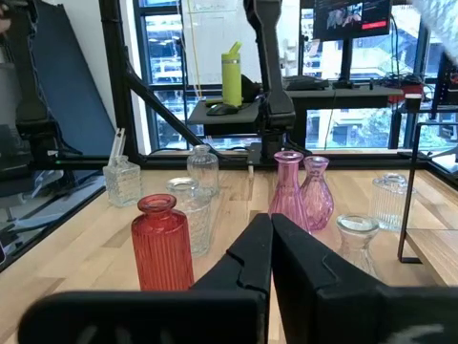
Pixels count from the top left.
Operator: Suppose the red vase at pixel [158, 227] was accidentally set down in the ribbed pink vase at pixel [318, 200]'s spot. To return it, should it go right or left in this view?
Robot: left
Operator: To find the ribbed pink vase at pixel [318, 200] in the image after spotting the red vase at pixel [158, 227], should I look right or left?
Robot: right
